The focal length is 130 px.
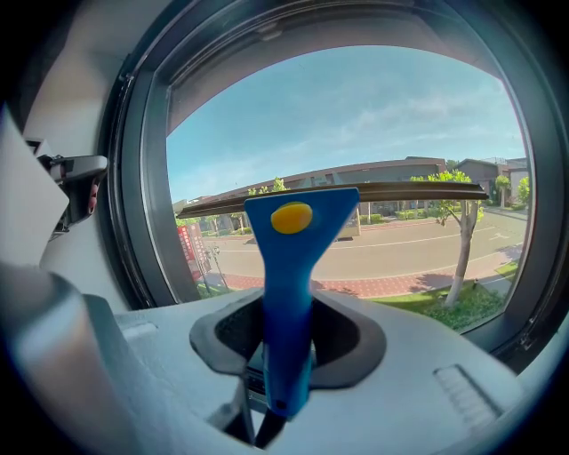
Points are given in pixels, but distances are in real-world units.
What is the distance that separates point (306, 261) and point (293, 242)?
0.057 feet

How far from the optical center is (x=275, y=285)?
0.090 meters

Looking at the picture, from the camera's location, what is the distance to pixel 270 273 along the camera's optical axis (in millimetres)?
94

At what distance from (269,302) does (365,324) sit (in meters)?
0.062

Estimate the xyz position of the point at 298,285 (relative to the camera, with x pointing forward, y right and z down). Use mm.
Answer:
(91, 8, 44)

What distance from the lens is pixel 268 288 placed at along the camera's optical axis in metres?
0.089

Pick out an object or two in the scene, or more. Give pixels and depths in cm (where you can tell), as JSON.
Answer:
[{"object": "squeegee", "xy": [289, 267], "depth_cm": 9.6}, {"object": "pane", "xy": [400, 132]}]

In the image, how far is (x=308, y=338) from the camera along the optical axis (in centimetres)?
7.8

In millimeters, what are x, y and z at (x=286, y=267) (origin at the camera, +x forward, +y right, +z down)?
(95, 0, 32)

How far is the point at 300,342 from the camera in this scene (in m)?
0.074

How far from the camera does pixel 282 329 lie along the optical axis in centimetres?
7.8

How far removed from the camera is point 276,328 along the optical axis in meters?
0.079

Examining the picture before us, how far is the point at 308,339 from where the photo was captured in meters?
0.077
